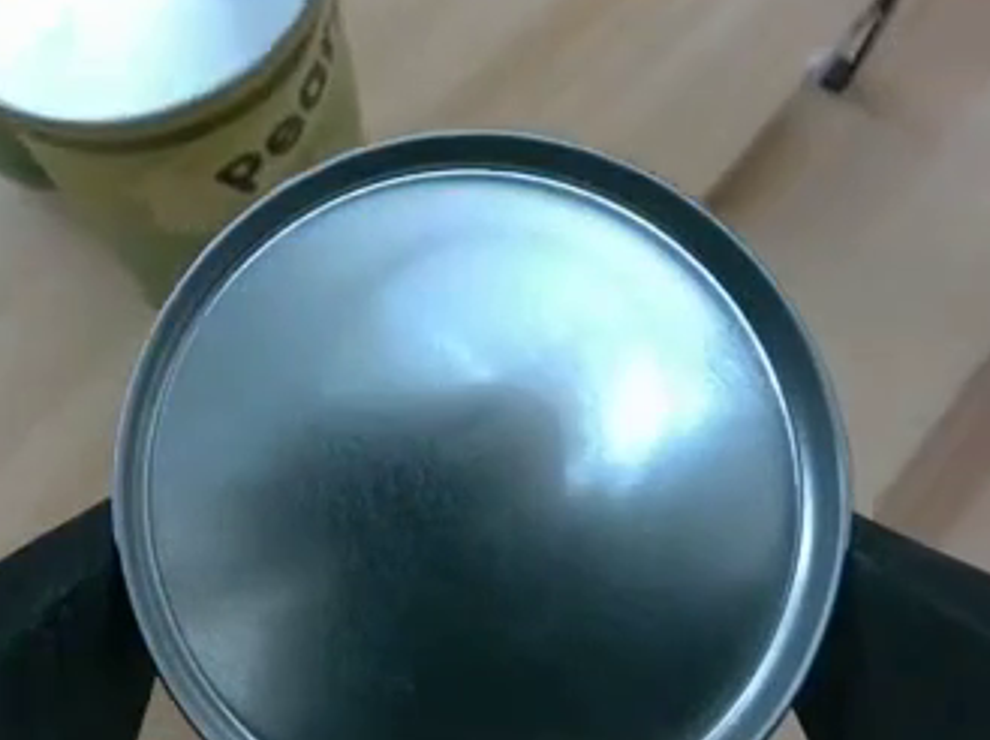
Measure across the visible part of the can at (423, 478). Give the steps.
True span ≈ 6.5 cm
Edge pixels: (138, 364), (823, 638)
Apparent span = sqrt((823 - 138)^2 + (638 - 364)^2) = 738 px
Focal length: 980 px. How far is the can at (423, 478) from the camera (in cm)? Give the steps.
Depth = focal length * true span / apparent span = 980 * 6.5 / 738 = 8.6 cm
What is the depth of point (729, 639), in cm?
8.3
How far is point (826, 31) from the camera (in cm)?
25.2
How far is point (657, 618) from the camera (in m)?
0.08
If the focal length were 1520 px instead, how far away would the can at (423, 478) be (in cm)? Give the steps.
Depth = focal length * true span / apparent span = 1520 * 6.5 / 738 = 13.4 cm
